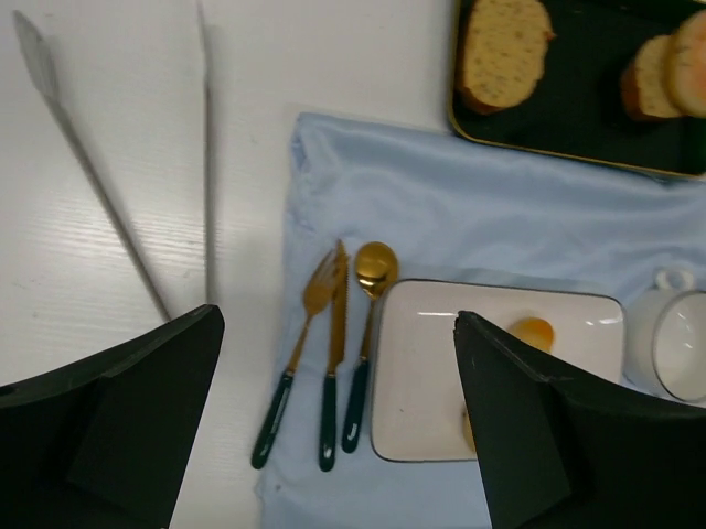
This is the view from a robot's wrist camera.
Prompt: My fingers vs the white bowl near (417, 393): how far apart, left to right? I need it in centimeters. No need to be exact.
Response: Right: 6 centimetres.

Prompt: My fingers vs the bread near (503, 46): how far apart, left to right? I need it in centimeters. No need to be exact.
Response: Right: 14 centimetres.

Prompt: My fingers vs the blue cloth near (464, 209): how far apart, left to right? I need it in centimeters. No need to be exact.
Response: Right: 11 centimetres.

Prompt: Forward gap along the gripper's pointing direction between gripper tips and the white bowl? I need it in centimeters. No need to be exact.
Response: 7 centimetres.

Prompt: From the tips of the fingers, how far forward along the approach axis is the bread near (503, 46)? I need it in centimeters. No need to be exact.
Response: 31 centimetres.

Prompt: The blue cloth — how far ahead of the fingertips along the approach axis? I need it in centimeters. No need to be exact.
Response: 21 centimetres.

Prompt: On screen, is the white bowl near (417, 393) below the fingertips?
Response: Yes.

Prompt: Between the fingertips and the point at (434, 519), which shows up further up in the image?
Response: The fingertips.

